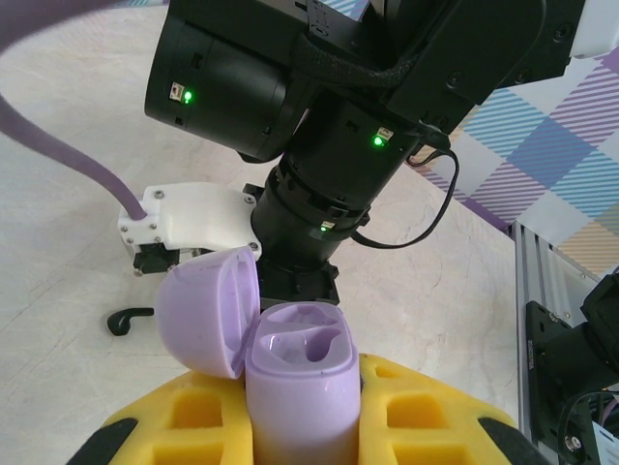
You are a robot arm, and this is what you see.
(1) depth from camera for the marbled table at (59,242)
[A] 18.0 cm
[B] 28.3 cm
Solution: B
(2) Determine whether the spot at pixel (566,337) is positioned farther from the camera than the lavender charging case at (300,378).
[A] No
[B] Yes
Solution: B
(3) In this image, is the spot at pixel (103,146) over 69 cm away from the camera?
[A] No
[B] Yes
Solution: A
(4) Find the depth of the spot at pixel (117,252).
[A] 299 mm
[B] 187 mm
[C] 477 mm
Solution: A
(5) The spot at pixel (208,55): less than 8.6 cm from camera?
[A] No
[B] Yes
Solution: A
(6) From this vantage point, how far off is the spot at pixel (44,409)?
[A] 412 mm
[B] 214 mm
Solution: B
